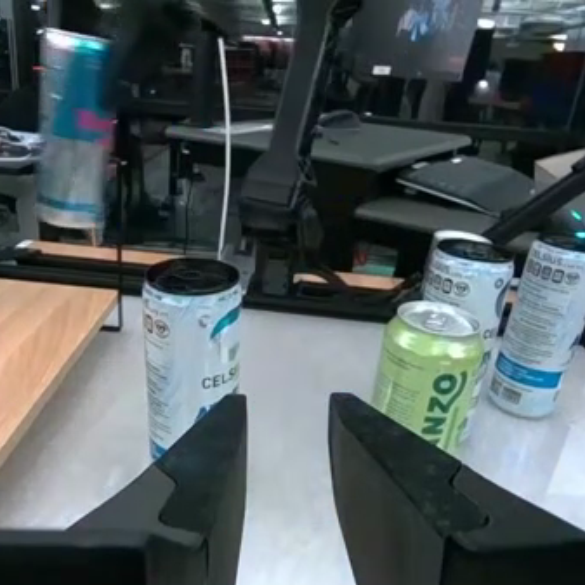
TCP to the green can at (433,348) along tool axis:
22.8 cm
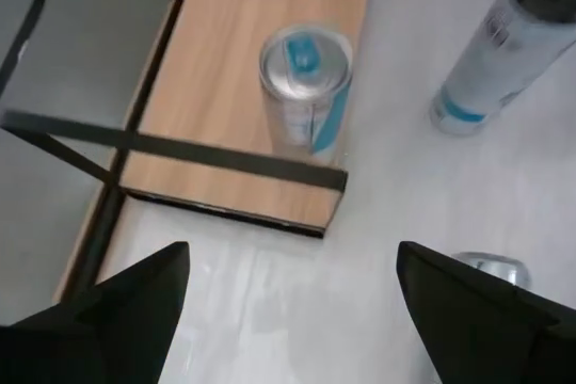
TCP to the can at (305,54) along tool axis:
10.6 cm
